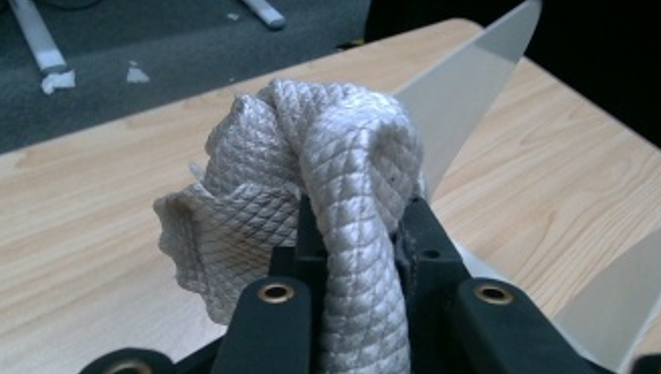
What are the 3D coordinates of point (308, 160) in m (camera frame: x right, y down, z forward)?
(-0.004, -0.005, 0.085)

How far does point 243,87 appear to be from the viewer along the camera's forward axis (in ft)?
1.202

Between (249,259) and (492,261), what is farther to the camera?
(492,261)

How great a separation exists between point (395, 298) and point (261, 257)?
0.049m

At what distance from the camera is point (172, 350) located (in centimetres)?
22.2

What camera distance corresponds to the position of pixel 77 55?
4.241 ft

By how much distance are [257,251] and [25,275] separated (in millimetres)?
192

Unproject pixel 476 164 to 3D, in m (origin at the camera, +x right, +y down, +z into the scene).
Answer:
(0.117, -0.018, 0.357)

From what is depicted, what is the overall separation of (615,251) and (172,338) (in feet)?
1.013

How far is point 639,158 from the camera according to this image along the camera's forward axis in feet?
1.323

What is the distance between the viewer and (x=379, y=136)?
87 mm

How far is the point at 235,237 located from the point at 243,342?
0.055 meters

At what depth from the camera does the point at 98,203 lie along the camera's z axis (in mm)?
270

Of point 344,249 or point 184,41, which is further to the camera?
point 184,41

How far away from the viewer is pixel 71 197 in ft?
0.884

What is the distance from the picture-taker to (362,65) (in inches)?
16.45

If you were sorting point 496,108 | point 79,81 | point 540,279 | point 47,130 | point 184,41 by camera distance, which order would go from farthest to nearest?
point 184,41 > point 79,81 > point 47,130 > point 496,108 > point 540,279

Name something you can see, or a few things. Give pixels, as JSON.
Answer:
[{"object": "white braided rope", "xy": [332, 170]}]
